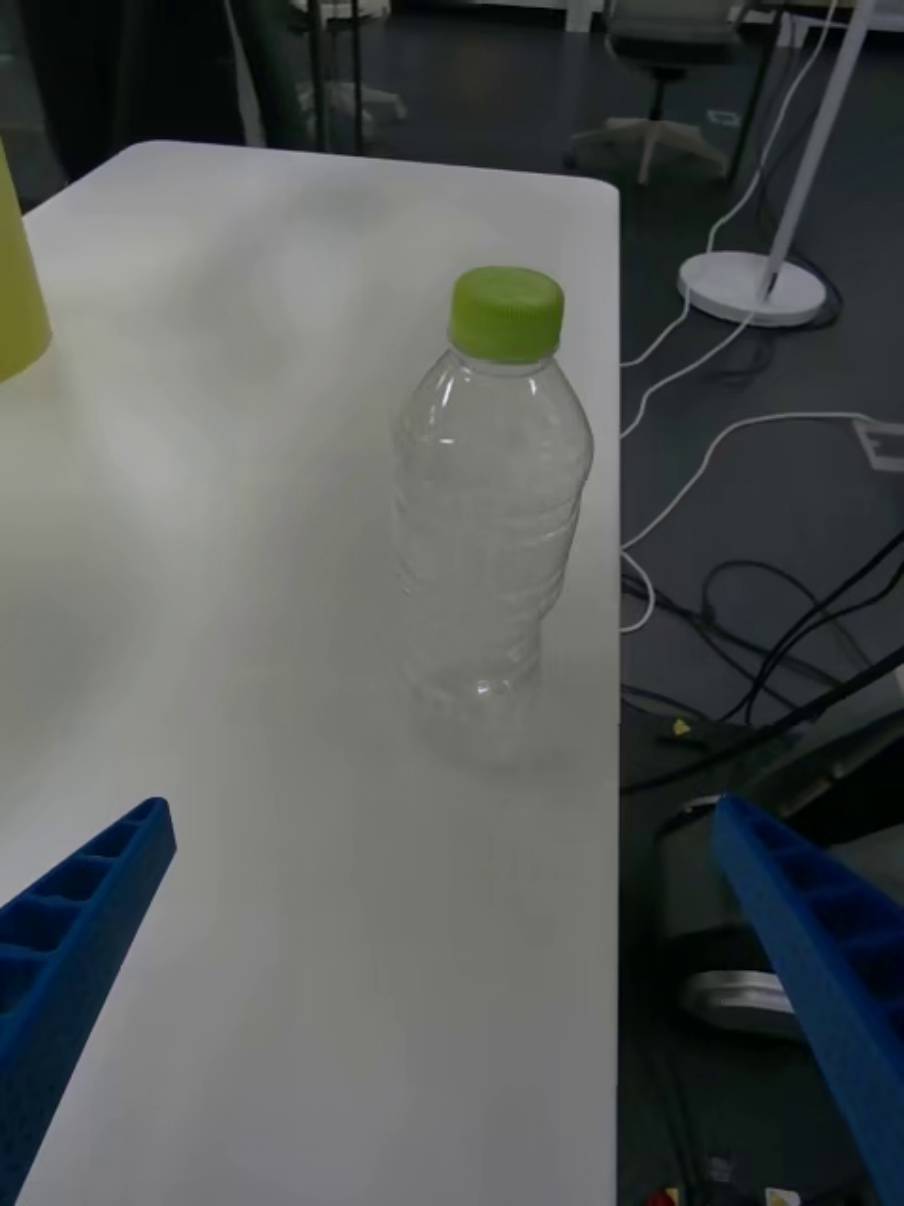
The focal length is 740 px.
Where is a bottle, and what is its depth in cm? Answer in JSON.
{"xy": [488, 549], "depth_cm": 23.3}
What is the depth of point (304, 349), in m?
0.581
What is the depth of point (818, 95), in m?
3.766
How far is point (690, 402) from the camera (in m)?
1.919
